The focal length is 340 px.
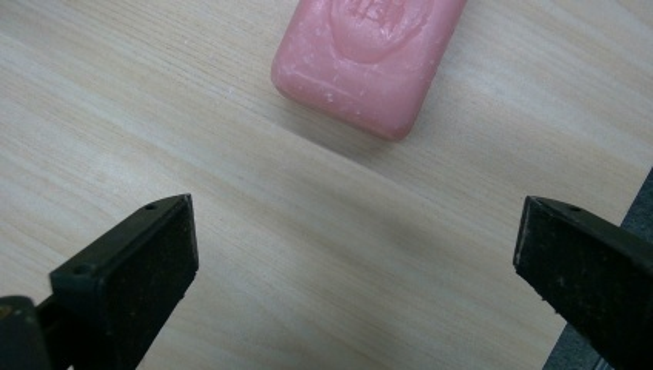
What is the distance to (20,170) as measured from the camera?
0.488 ft

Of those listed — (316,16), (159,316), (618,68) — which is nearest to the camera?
(159,316)

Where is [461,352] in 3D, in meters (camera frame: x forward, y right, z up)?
(0.140, 0.057, -0.071)

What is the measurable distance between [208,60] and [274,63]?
4.4 centimetres

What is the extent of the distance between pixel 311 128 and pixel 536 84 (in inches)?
3.69

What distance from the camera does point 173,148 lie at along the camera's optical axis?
145mm

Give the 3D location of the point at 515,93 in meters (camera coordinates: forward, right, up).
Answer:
(0.136, 0.077, 0.037)

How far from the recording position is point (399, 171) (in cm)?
14.0

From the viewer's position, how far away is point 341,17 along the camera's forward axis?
0.11m

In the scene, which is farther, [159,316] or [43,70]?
[43,70]

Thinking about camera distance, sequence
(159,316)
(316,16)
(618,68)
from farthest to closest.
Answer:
(618,68)
(316,16)
(159,316)

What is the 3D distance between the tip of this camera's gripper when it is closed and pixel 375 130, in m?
0.03

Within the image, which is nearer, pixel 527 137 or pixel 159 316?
pixel 159 316

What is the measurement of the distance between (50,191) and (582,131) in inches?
9.03

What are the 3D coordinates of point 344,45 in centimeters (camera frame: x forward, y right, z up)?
(11.1, 0.6, 4.6)

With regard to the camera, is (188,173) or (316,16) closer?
(316,16)

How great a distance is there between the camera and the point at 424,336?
141mm

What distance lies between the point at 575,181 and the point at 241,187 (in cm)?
13.8

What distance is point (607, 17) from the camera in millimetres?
133

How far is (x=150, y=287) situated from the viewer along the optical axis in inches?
2.73

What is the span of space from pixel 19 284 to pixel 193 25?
0.14 meters

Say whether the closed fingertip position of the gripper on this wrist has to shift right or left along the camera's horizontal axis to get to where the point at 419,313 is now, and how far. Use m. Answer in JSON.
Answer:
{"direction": "right", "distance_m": 0.031}

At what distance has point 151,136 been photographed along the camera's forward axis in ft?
0.48

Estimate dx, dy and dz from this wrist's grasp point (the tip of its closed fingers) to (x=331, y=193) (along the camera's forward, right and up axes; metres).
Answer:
(0.029, -0.006, 0.003)

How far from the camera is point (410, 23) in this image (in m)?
0.11

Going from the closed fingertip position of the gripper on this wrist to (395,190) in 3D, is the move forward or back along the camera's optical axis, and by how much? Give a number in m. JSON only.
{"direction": "forward", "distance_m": 0.027}

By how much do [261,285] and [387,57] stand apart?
0.340ft
